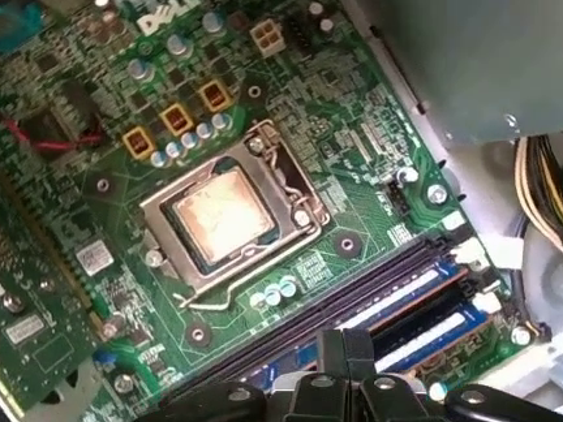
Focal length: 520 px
(1) Is the CPU socket's width bigger than 3.6 centimetres?
[1] Yes
[2] No
Solution: [1] Yes
(2) what is distance of the CPU socket to the camera
[1] 21 centimetres
[2] 40 centimetres
[3] 77 centimetres
Solution: [1] 21 centimetres
